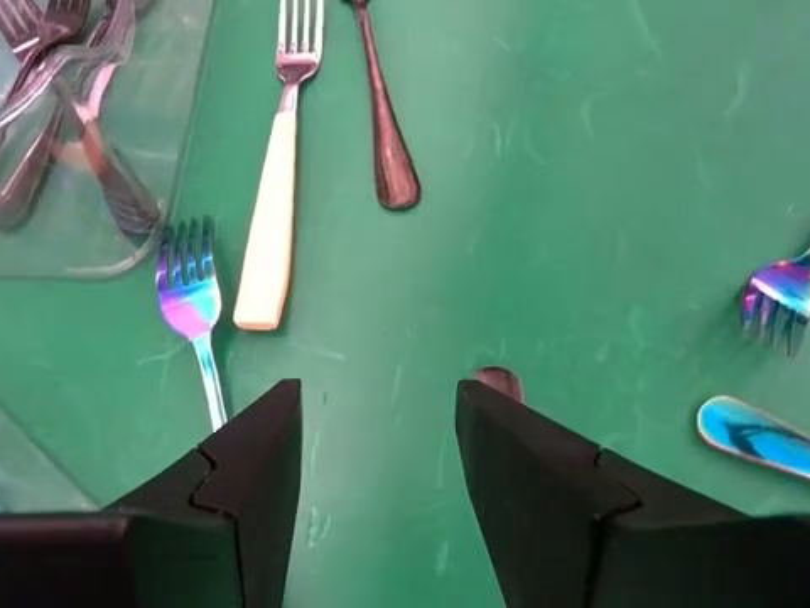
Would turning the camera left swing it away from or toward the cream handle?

toward

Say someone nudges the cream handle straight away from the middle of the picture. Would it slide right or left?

left

